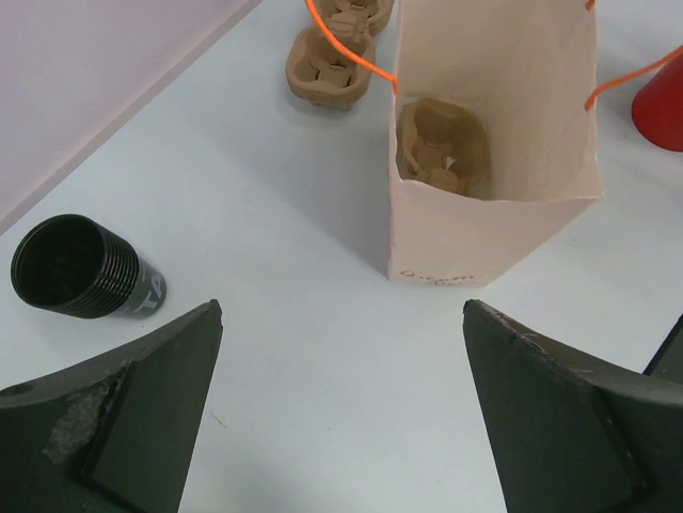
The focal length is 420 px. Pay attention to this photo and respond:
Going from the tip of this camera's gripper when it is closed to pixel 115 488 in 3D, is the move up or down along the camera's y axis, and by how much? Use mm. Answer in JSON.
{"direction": "down", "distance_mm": 27}

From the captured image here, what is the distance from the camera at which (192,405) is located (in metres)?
0.12

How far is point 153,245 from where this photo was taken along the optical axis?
0.52 metres

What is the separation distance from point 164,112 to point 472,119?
41.7 cm

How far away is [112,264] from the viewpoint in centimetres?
38.0

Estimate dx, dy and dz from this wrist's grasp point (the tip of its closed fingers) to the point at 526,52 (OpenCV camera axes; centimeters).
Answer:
(15.2, -18.9, 19.4)

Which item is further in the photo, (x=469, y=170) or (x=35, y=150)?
(x=35, y=150)

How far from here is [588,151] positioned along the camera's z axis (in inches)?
10.81

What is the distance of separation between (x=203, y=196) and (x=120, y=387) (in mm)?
491

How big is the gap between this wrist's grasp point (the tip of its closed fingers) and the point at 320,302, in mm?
342

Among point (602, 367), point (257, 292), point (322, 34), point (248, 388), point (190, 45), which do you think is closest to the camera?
point (602, 367)

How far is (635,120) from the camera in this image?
1.735 ft

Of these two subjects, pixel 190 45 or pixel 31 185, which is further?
pixel 190 45

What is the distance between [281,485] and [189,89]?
0.53 m

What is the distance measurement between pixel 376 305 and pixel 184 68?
0.45m

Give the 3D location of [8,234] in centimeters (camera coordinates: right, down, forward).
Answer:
(-44.5, -3.3, 54.4)

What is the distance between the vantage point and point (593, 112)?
0.28 metres

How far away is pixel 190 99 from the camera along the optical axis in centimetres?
58.8

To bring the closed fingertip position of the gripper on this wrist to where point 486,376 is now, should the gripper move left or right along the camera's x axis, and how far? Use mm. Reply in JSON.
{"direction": "right", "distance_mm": 44}

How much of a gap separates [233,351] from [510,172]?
35.5 cm

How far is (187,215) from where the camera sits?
1.750 ft

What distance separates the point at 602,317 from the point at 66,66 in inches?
27.39

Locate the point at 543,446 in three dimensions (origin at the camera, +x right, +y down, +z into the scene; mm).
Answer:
(43, 40, 89)

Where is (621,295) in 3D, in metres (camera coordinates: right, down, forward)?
(0.314, 0.041, 0.469)

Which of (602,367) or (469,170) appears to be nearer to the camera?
(602,367)

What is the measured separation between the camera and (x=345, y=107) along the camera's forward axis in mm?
534

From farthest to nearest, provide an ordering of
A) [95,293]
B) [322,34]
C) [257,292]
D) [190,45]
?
1. [190,45]
2. [322,34]
3. [257,292]
4. [95,293]
